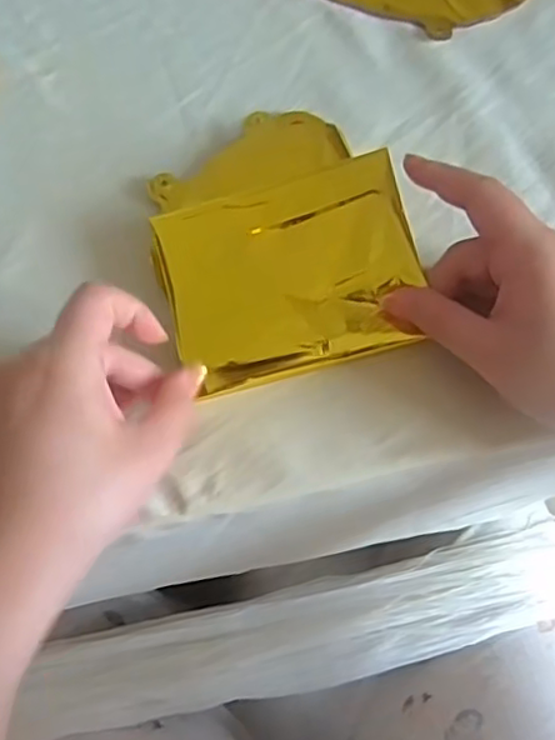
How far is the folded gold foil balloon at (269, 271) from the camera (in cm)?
37.6
